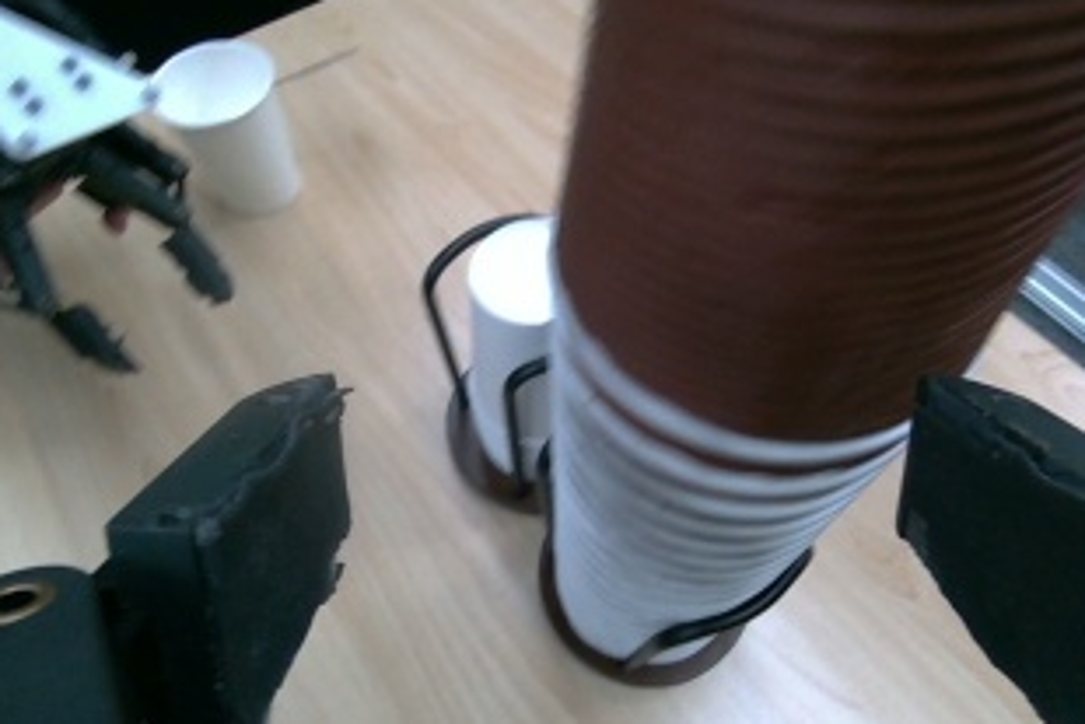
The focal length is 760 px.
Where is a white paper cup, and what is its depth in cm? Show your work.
Position in the image: (222, 106)
Edge pixels: (203, 43), (244, 213)
Size in the image = √((244 - 203)² + (213 - 43)²) = 175 px
Physical size ≈ 10.7 cm
Depth = focal length · physical size / size in the image = 760 · 10.7 / 175 = 46.5 cm
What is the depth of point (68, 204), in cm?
52.8
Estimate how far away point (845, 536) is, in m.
0.402
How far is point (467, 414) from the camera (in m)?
0.428
